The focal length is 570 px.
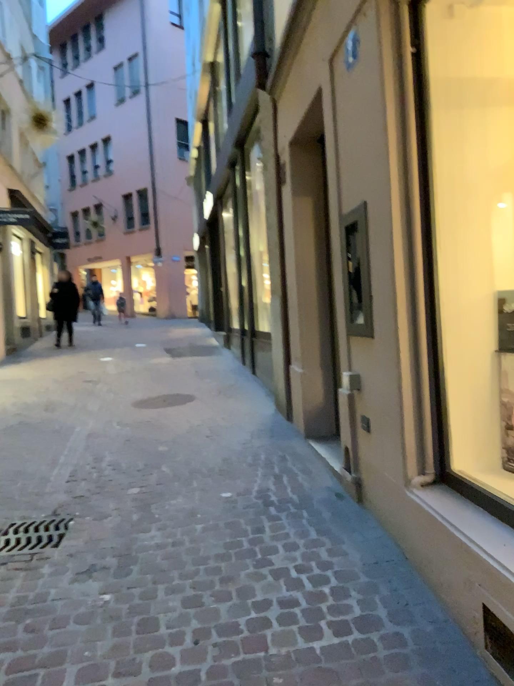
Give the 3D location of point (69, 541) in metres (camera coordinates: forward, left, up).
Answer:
(2.93, 0.96, -1.06)

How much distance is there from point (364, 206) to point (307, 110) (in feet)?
4.57

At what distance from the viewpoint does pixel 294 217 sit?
14.8ft

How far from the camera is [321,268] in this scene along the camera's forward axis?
4270 millimetres

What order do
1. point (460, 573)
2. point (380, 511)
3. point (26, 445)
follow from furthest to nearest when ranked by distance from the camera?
point (26, 445)
point (380, 511)
point (460, 573)

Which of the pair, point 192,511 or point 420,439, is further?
point 192,511

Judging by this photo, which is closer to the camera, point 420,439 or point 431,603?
point 431,603

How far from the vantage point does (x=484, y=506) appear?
2045 mm

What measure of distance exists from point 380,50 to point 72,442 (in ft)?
12.3

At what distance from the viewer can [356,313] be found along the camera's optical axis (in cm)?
288

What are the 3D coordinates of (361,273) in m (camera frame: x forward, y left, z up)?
(2.77, -0.51, 0.30)

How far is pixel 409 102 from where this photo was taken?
2375mm

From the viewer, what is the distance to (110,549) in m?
2.80

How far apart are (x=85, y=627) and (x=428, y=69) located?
2618mm

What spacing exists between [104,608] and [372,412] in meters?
1.47

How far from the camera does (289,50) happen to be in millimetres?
3971

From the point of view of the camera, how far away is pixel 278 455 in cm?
406

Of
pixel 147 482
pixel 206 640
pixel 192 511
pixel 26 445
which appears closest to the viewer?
pixel 206 640

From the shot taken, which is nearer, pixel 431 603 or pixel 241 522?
pixel 431 603

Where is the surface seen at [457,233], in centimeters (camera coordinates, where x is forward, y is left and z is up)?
(240, -85, 43)

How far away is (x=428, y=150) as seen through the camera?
7.87 ft

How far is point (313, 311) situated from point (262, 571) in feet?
7.95

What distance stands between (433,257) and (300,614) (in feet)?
5.02
